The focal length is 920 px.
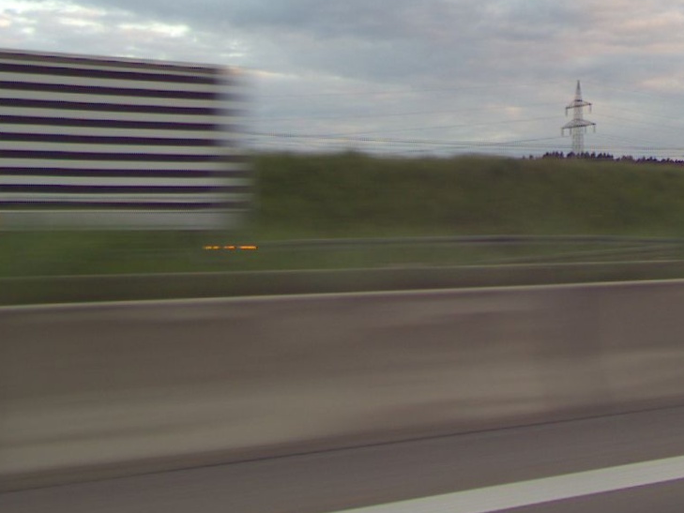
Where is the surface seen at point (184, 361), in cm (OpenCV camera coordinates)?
(-81, 53, 528)

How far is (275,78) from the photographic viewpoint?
58.1 feet

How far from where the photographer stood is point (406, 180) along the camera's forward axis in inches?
1240

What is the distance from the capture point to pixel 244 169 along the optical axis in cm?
1755

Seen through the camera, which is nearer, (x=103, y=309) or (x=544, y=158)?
(x=103, y=309)

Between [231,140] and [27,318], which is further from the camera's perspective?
[231,140]

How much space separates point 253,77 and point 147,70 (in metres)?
1.80

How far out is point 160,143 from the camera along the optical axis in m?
17.2

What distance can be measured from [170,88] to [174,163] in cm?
128

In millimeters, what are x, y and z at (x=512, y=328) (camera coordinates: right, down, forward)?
(1097, 454, 5910)

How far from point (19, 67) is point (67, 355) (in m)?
12.3

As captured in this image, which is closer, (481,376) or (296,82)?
(481,376)

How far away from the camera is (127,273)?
6.80 meters

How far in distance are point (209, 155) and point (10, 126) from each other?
3.14 metres

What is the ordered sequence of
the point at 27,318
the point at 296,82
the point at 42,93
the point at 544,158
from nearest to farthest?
the point at 27,318
the point at 42,93
the point at 296,82
the point at 544,158

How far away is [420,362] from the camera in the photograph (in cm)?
565

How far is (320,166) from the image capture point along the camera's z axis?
17988 millimetres

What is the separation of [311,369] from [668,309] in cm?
258

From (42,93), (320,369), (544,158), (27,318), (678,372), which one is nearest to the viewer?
(27,318)

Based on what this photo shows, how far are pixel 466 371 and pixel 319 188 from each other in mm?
12450

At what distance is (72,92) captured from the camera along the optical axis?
54.8ft

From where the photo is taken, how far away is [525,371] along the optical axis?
19.3ft

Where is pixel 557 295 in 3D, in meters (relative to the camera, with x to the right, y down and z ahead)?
(1.42, 0.26, 6.00)
